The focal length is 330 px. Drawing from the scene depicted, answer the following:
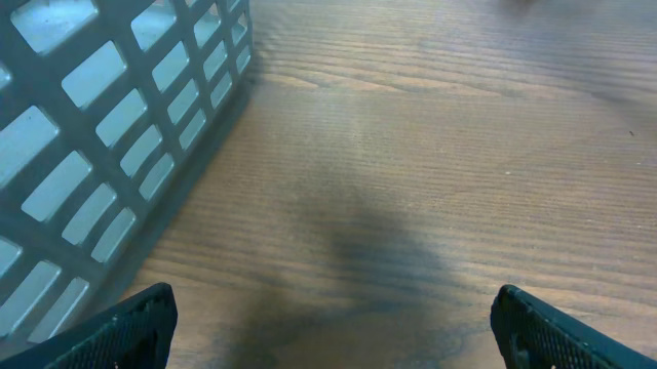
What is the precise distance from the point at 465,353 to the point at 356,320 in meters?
0.061

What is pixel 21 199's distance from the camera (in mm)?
106

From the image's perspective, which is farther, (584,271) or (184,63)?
(584,271)

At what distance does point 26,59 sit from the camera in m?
0.095

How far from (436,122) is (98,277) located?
0.811ft

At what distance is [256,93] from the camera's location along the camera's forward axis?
0.956 feet

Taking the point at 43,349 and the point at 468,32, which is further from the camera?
the point at 468,32

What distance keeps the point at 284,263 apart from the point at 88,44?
0.145 metres

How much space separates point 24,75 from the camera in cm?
9.6

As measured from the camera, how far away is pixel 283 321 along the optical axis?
0.188 metres

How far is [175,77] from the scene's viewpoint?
16.3 cm

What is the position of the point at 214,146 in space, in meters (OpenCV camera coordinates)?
(-0.090, -0.030, 0.256)

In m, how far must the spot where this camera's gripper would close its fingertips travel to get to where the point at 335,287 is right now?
0.107

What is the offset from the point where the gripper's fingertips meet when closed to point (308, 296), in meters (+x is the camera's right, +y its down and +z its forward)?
(-0.012, 0.032, 0.100)

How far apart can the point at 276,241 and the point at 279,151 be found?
75 mm

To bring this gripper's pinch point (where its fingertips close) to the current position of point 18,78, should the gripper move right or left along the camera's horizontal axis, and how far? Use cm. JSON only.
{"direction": "left", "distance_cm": 8.9}

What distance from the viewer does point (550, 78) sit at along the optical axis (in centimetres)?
30.2

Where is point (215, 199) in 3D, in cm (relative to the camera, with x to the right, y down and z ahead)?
(-8.0, 1.0, 23.1)

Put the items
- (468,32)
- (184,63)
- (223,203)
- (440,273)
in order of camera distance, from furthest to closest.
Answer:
1. (468,32)
2. (223,203)
3. (440,273)
4. (184,63)

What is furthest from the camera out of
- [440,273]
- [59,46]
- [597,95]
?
[597,95]

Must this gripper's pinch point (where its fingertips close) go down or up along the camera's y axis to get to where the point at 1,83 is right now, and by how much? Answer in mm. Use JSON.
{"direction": "up", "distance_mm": 62}

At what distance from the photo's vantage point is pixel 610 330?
7.24 inches

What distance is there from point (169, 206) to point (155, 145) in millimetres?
66

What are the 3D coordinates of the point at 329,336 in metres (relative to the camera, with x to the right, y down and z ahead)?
(-0.001, 0.084, 0.183)

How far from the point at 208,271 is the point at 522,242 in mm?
199

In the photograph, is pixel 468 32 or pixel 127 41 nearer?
pixel 127 41

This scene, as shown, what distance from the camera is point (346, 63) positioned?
0.315 meters
